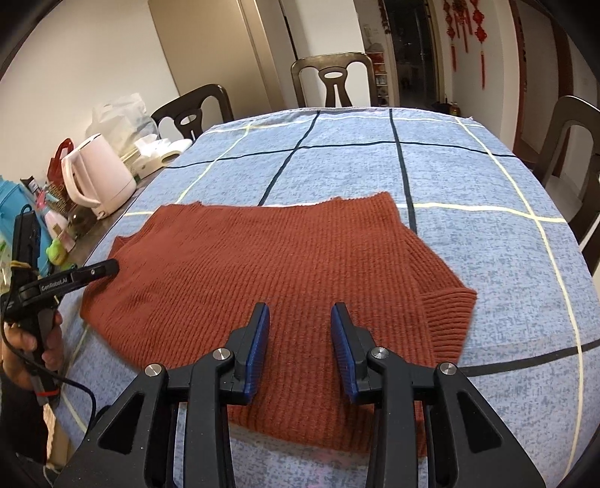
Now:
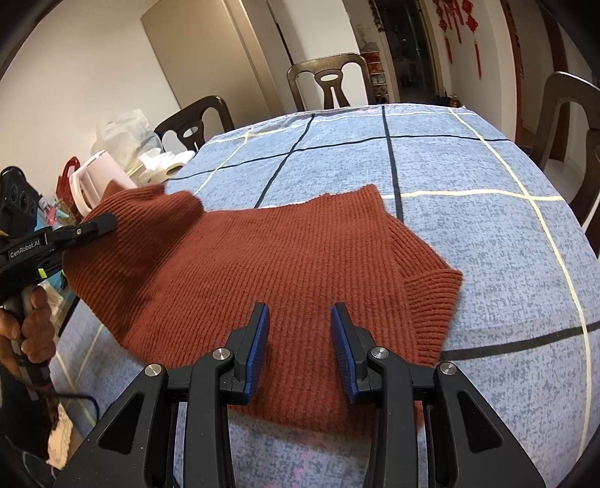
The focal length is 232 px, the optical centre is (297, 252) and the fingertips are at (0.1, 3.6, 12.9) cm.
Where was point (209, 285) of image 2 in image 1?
[212, 290]
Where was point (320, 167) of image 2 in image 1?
[328, 167]
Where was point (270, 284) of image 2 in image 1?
[282, 293]
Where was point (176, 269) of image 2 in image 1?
[173, 269]
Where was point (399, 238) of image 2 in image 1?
[415, 251]
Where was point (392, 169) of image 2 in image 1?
[403, 177]
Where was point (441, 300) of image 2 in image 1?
[459, 319]
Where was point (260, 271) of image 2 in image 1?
[270, 278]
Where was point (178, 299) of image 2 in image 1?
[176, 302]
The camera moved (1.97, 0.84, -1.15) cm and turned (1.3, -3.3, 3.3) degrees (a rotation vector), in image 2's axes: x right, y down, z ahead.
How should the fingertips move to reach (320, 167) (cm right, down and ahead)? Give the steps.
Same point in image 1: (328, 167)
Lens distortion: small
Corrected for the turn = (328, 167) rotated by (-1.3, 3.3, -3.3) degrees = (337, 170)
Parallax in x = 337 - 320 = 17 px
Pixels from centre = 337 - 297 = 40 px
Depth = (focal length × move right - pixels from centre × move ahead) / parallax = (232 × 1.97 - 40 × (-1.15)) / 17 = (457.04 - (-46)) / 17 = 503.04 / 17 = 29.6 cm
Right of the camera ≈ 3.0 cm
Down from the camera ≈ -11.4 cm
Offset = (right, down, depth) - fingertips = (3.0, -11.4, 29.6) - (0.1, 3.6, 12.9) = (2.9, -15.0, 16.7) cm
If I closed now, would that point be between the fingertips? no
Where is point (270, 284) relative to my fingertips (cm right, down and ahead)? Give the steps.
Same point in image 1: (282, 293)
Lens distortion: small
Corrected for the turn = (282, 293) rotated by (-1.3, 3.3, -3.3) degrees = (298, 299)
Parallax in x = 298 - 270 = 28 px
Pixels from centre = 298 - 297 = 1 px
Depth = (focal length × move right - pixels from centre × move ahead) / parallax = (232 × 1.97 - 1 × (-1.15)) / 28 = (457.04 - (-1.15)) / 28 = 458.19 / 28 = 16.4 cm
Right of the camera = (x - centre x) × depth / focal length = (270 - 297) × 16.4 / 232 = -1.9 cm
Down from the camera = (y - centre y) × depth / focal length = (284 - 252) × 16.4 / 232 = 2.3 cm
Offset = (right, down, depth) - fingertips = (-1.9, 2.3, 16.4) - (0.1, 3.6, 12.9) = (-2.0, -1.3, 3.5) cm
If I closed now, would that point be between the fingertips? no
